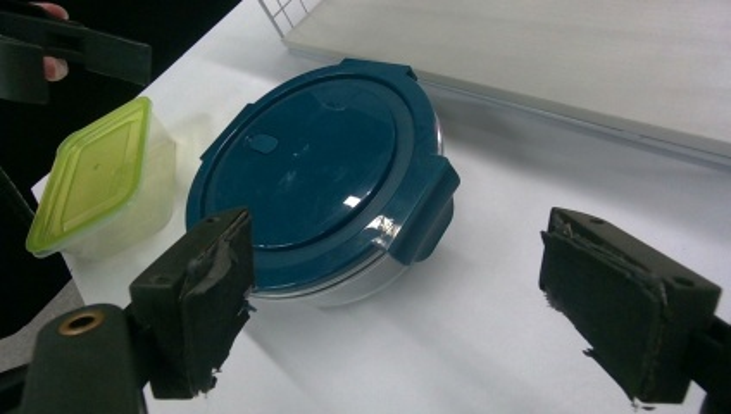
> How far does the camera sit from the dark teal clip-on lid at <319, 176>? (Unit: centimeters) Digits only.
18.6
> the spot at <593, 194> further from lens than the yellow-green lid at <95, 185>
nope
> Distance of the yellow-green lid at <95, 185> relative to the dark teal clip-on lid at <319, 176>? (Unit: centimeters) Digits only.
23.8
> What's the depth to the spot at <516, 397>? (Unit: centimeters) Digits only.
16.7
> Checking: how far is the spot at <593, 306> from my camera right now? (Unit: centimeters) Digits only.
7.7
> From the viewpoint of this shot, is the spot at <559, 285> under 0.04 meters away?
nope
